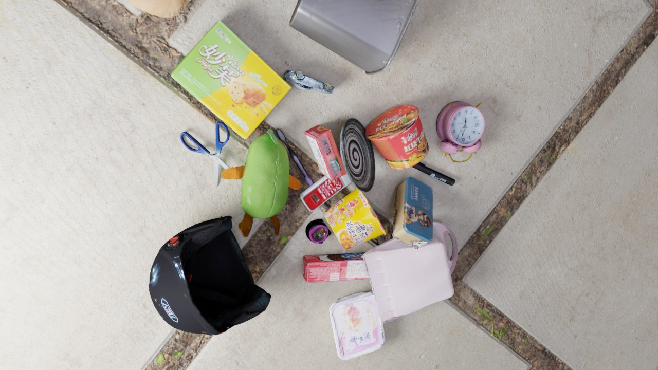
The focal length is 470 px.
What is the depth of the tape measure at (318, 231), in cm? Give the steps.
Opposite edges: (310, 221), (323, 241)
Actual size across the view ≈ 6.1 cm
Apparent size = √((323 - 310)² + (241 - 221)²) = 24 px
Distance = focal length · actual size / apparent size = 470 · 6.1 / 24 = 119.5 cm
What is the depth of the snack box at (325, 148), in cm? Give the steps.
Opposite edges: (315, 125), (336, 179)
Actual size across the view ≈ 13.3 cm
Apparent size = √((336 - 315)² + (179 - 125)²) = 58 px
Distance = focal length · actual size / apparent size = 470 · 13.3 / 58 = 107.8 cm
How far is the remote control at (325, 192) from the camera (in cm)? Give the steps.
Opposite edges: (304, 205), (346, 174)
Actual size across the view ≈ 13.0 cm
Apparent size = √((346 - 304)² + (205 - 174)²) = 52 px
Distance = focal length · actual size / apparent size = 470 · 13.0 / 52 = 117.5 cm
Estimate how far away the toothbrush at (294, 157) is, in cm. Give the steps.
Opposite edges: (277, 128), (311, 185)
Actual size across the view ≈ 16.0 cm
Apparent size = √((311 - 277)² + (185 - 128)²) = 66 px
Distance = focal length · actual size / apparent size = 470 · 16.0 / 66 = 113.9 cm
